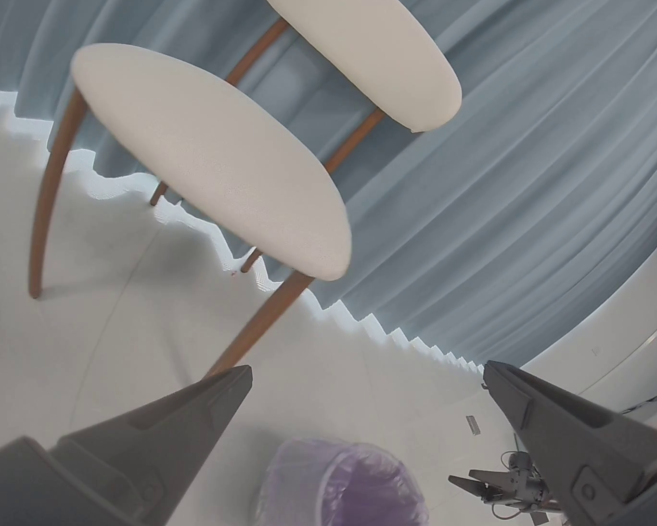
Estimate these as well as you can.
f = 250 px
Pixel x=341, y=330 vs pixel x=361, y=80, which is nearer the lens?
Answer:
Pixel x=361, y=80.
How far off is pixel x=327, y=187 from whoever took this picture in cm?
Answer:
39.7 cm.
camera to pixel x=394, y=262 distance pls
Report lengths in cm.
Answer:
89.3 cm.
